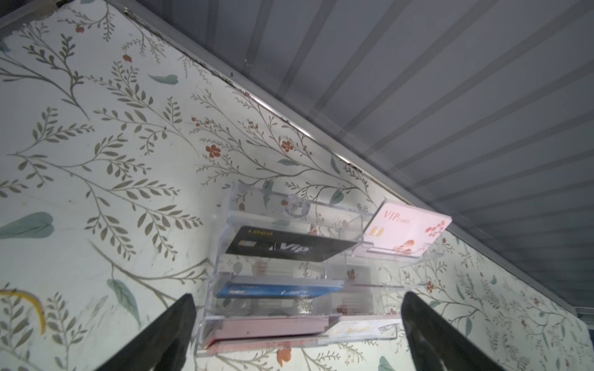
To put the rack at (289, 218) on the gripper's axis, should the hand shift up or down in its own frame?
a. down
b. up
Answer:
a.
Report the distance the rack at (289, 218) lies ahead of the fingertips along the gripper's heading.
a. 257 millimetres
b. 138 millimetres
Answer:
b.
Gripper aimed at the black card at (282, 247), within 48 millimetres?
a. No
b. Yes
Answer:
b.
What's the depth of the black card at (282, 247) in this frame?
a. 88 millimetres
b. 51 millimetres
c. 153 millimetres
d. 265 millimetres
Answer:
c.
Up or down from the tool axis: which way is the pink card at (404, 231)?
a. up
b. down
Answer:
b.
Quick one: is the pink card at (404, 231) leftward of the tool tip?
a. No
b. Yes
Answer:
a.
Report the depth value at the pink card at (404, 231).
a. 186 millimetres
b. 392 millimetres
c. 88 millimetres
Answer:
a.
